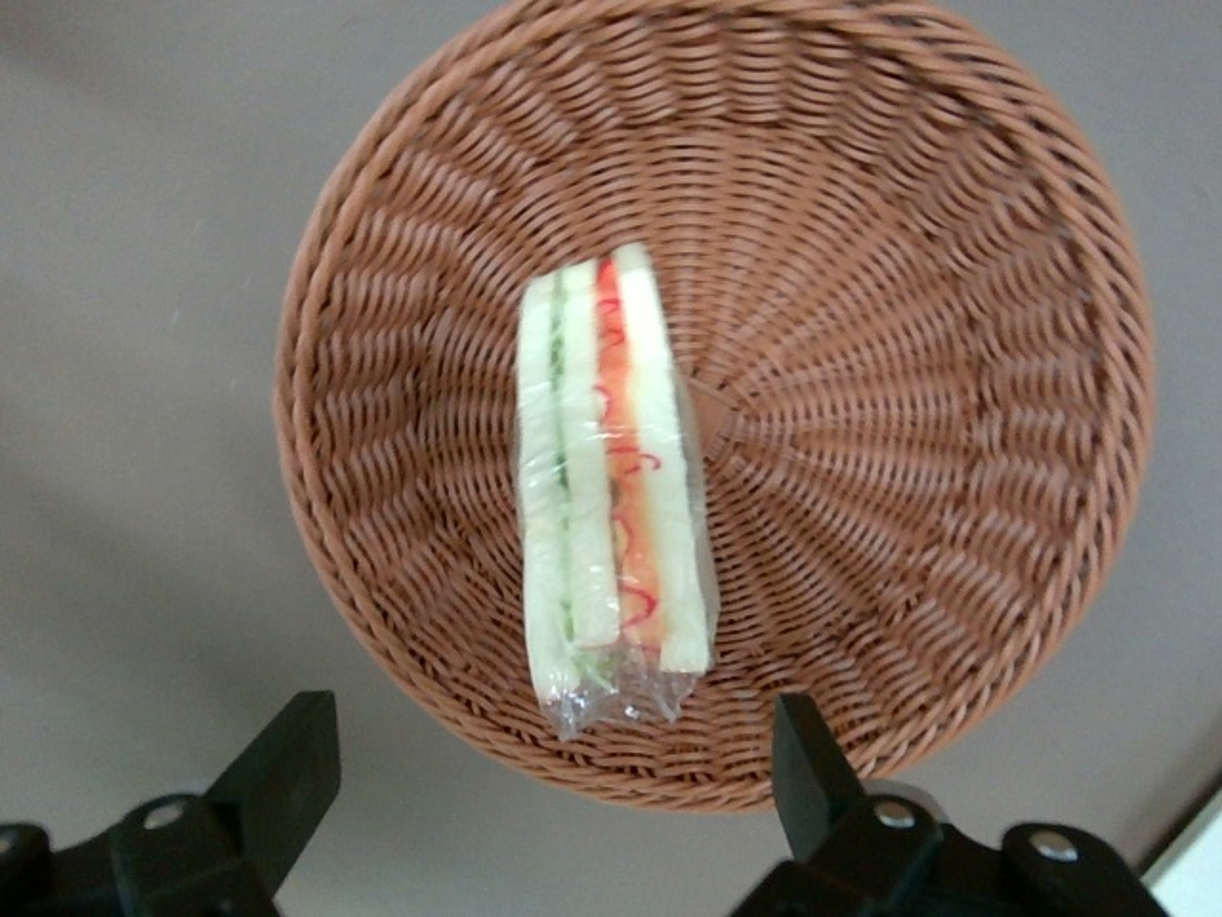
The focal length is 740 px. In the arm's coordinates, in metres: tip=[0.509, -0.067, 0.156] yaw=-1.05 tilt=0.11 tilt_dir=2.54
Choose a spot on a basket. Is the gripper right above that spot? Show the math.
Basket: at (917, 384)
Spot straight below the gripper: (580, 642)
Gap right in the picture: about 0.114 m
Gap up in the picture: about 0.057 m
Picture right, in the arm's axes = (cos(yaw), sin(yaw)) = (cos(-1.05), sin(-1.05)) = (0.498, -0.867)
Picture up, in the arm's axes = (-sin(yaw), cos(yaw)) = (0.867, 0.498)
Move = gap right * picture right + gap up * picture up = 0.114 * (0.498, -0.867) + 0.057 * (0.867, 0.498) = (0.106, -0.070) m
Target = tip + move = (0.509, -0.067) + (0.106, -0.070) = (0.615, -0.137) m
Length of the move = sqrt(0.106^2 + (-0.070)^2) = 0.127 m
Lined up (within 0.02 m)? 0.127 >= 0.02, so no
